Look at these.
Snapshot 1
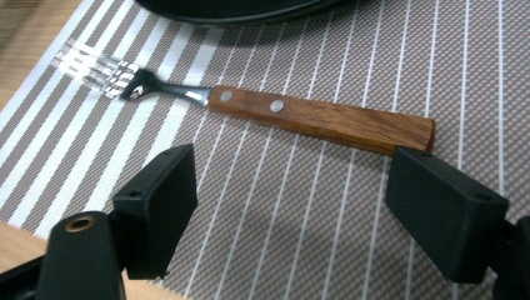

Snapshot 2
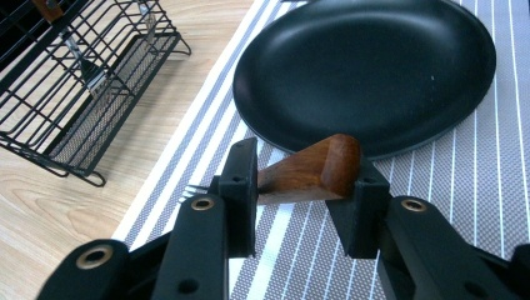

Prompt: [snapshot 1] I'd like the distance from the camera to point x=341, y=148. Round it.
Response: 12 centimeters

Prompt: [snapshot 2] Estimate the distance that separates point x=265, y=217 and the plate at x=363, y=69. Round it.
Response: 16 centimeters

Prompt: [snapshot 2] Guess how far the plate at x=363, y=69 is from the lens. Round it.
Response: 25 centimeters

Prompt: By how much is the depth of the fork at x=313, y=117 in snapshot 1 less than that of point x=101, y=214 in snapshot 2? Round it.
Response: 15 centimeters

